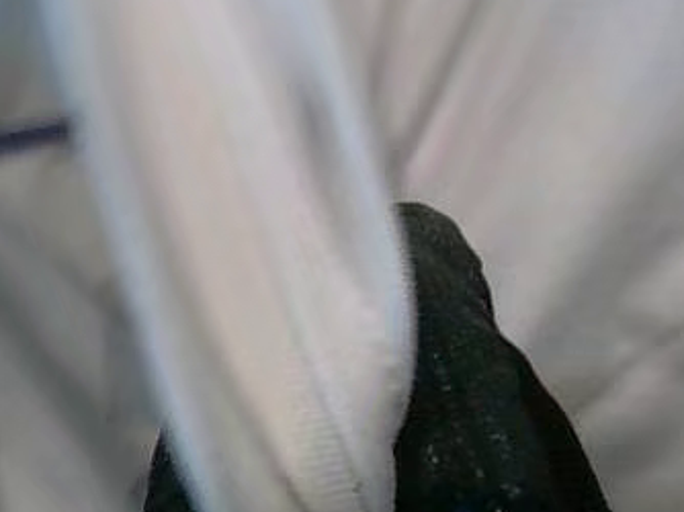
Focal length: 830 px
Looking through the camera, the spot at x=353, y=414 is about 6.4 centimetres away.
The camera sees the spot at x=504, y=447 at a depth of 6.3 centimetres.
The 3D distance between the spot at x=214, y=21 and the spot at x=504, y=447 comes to 4.9 centimetres.
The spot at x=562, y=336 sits 10.6 centimetres from the camera.
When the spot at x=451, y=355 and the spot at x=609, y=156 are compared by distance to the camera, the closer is the spot at x=451, y=355.
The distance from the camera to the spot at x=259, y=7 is 8.8 centimetres.
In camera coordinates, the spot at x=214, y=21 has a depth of 8.3 centimetres.
